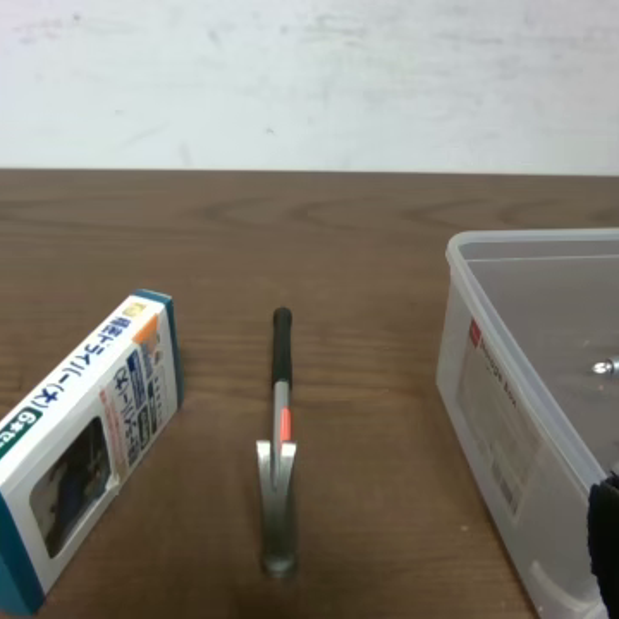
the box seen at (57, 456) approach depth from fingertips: 10.0 centimetres
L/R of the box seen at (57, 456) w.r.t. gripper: left
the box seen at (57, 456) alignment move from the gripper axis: left by 9.9 centimetres and down by 7.5 centimetres
